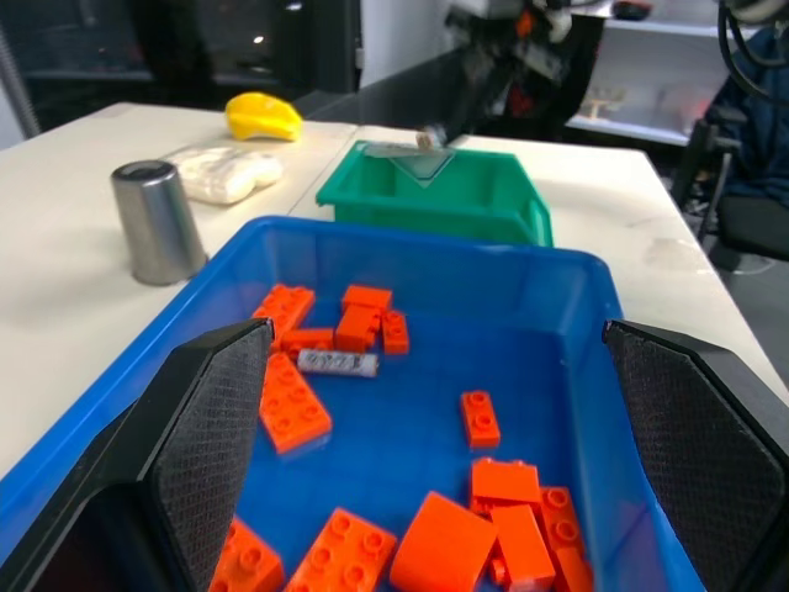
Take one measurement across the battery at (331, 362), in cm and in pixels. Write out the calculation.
Physical span ~ 4.7 cm
Endpoints: (297, 360), (377, 366)
Span in pixels = sqrt((377 - 297)**2 + (366 - 360)**2) = 80 px
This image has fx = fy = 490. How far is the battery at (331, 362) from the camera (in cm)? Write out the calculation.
Depth = focal length * physical span / span in pixels = 490 * 4.7 / 80 = 28.8 cm
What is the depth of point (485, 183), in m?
0.430
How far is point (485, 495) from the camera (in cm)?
21.4
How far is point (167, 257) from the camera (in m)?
0.365
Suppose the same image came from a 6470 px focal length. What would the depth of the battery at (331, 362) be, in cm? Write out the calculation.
Depth = focal length * physical span / span in pixels = 6470 * 4.7 / 80 = 380.1 cm
